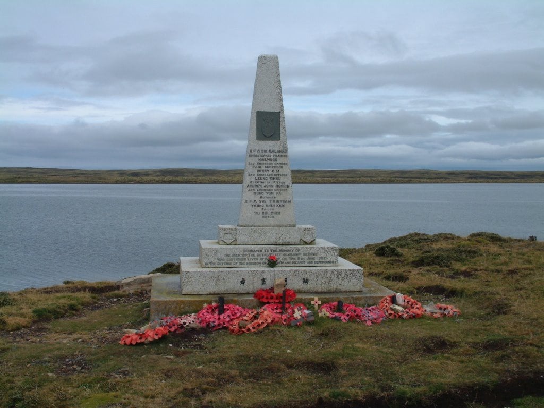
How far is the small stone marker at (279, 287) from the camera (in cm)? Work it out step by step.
Edges: (281, 277), (281, 293)
Physical size across the view: about 27.5 cm
Apparent size = 293 - 277 = 16 px
Focal length: about 520 px
Depth = focal length * physical size / apparent size = 520 * 27.5 / 16 = 893.8 cm
